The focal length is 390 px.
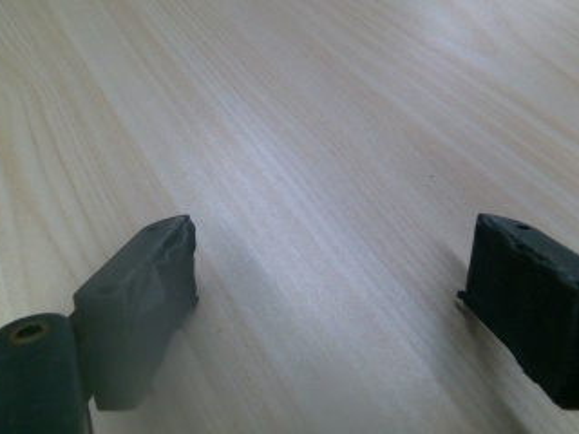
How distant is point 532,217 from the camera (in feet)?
0.376

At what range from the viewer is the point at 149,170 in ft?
0.418

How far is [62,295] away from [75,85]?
83 millimetres

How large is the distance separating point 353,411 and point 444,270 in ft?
0.146

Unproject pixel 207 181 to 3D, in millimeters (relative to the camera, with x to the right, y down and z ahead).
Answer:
(-26, -11, 125)

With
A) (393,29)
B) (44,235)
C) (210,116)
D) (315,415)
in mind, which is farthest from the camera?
(393,29)

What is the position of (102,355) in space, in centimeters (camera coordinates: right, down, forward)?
(-3.0, 2.2, 6.3)

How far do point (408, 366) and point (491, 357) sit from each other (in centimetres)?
2.1

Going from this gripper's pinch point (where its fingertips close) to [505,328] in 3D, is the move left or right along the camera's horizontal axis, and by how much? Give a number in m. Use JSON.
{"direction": "right", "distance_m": 0.031}

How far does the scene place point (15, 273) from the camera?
0.365ft

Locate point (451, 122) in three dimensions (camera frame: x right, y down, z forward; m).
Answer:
(0.056, -0.033, 0.134)

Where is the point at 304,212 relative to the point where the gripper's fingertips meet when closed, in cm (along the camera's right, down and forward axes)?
(-0.7, -0.8, 0.6)

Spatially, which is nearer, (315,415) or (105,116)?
(315,415)

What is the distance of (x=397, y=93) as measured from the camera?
0.463ft

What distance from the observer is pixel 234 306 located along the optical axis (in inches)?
4.12

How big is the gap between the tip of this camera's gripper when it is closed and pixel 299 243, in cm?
0.9

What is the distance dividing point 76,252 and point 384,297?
0.088m

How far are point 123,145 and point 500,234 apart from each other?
0.115 meters

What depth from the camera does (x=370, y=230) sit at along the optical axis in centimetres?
11.4

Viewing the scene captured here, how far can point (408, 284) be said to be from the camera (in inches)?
4.18

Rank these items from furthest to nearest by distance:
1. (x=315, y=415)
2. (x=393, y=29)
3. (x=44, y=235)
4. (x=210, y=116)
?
(x=393, y=29), (x=210, y=116), (x=44, y=235), (x=315, y=415)

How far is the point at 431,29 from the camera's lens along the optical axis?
6.23 inches

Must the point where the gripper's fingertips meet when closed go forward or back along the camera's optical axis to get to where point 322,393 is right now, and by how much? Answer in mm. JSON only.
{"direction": "back", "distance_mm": 18}

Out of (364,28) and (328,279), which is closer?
(328,279)

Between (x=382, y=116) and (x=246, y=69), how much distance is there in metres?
0.055

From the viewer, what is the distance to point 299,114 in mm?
137

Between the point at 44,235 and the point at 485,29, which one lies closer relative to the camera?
the point at 44,235
